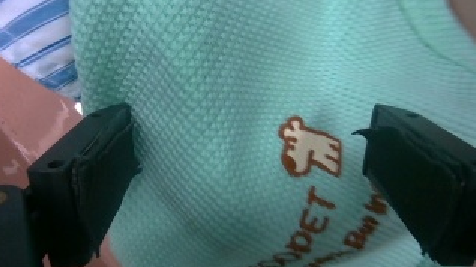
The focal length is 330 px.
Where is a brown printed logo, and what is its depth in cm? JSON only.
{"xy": [313, 149], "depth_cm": 9.7}
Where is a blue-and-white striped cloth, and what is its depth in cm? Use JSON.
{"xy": [5, 0], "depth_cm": 8.3}
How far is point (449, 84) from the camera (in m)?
0.108
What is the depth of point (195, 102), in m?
0.087
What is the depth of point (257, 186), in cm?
9.2
